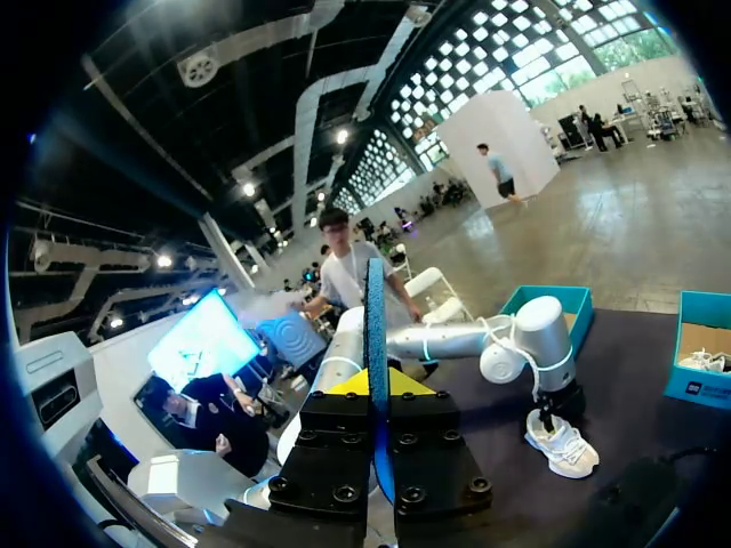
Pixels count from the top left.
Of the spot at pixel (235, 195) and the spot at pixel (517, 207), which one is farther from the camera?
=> The spot at pixel (235, 195)
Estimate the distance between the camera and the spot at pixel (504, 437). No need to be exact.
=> ~0.6 m
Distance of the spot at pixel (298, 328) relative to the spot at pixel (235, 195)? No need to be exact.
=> ~5.2 m
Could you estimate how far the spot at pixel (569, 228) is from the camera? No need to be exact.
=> ~2.7 m
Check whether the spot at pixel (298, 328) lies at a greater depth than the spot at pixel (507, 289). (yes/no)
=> Yes
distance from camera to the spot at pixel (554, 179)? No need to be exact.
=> ~4.7 m
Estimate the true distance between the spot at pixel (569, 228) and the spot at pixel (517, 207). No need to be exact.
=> ~2.3 m
